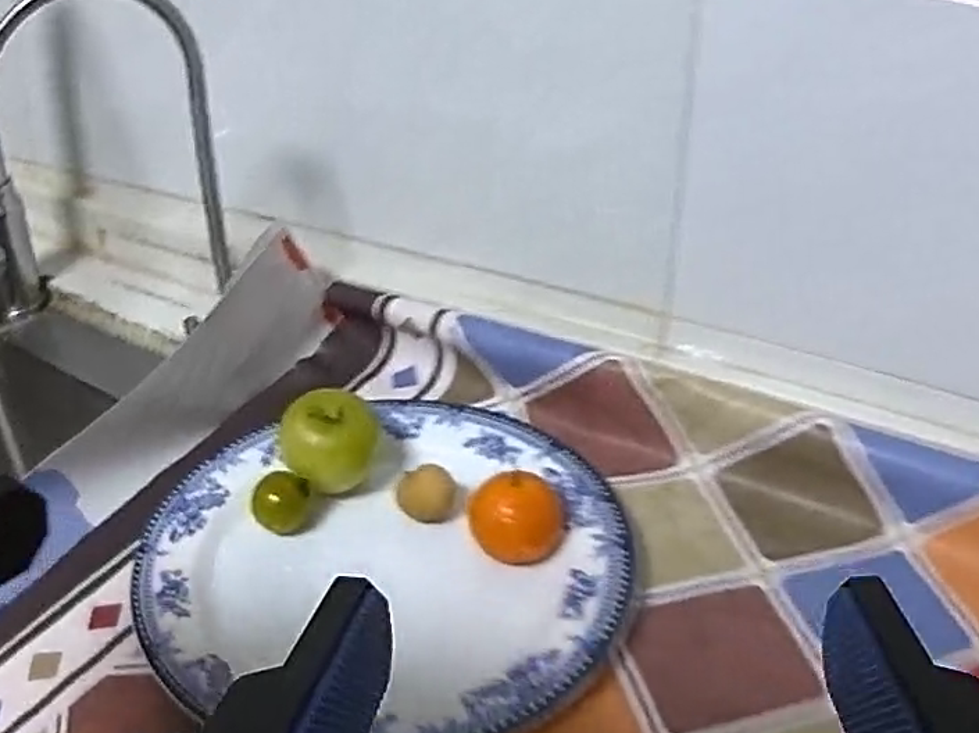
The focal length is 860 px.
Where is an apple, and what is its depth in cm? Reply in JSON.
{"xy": [328, 435], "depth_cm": 37.1}
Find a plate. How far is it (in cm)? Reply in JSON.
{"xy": [490, 642], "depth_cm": 32.4}
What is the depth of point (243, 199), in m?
0.530
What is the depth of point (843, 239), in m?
0.385
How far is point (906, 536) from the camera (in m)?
0.390
